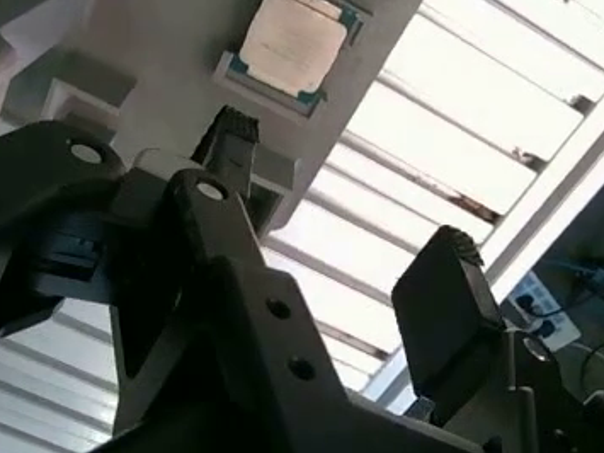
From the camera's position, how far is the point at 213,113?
1.177 ft

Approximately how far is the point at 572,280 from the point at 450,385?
1.32 m

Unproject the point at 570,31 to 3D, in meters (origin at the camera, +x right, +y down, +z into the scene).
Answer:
(0.136, -0.099, 0.342)

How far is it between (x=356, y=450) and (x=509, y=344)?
0.06 m

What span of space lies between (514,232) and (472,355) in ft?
0.94

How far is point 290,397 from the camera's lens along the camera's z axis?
2.93 inches

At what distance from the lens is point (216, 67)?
334 millimetres

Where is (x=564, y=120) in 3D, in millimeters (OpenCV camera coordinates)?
(141, -57, 364)

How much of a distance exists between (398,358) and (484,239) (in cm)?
10.1

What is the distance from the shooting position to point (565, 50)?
34.6cm

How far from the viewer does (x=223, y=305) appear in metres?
0.09

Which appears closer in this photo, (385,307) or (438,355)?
(438,355)

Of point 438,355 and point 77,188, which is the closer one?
point 77,188

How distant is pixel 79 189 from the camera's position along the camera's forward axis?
0.327 feet

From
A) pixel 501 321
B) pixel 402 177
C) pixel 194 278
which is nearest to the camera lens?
pixel 194 278

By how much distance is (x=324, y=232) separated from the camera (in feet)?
1.31

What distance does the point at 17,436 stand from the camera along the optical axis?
1.609ft

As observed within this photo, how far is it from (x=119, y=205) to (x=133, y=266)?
0.01 m

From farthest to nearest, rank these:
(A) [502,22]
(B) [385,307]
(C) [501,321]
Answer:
(B) [385,307], (A) [502,22], (C) [501,321]

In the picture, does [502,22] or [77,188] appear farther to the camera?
[502,22]

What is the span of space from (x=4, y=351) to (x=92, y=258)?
1.291ft

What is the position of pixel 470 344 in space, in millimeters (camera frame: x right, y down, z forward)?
(32, 23, 129)

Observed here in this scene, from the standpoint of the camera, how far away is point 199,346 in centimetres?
9.2
